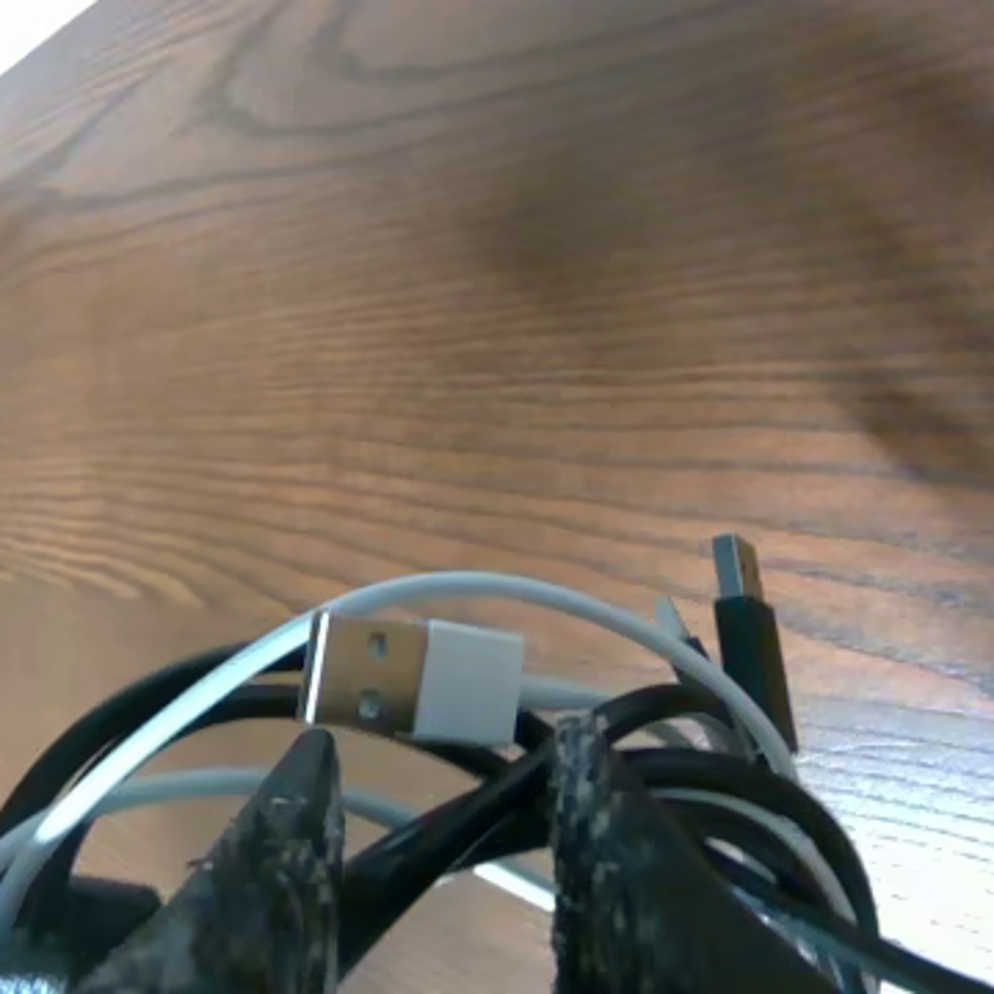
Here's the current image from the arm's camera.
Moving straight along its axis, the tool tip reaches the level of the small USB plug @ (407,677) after 2 centimetres.
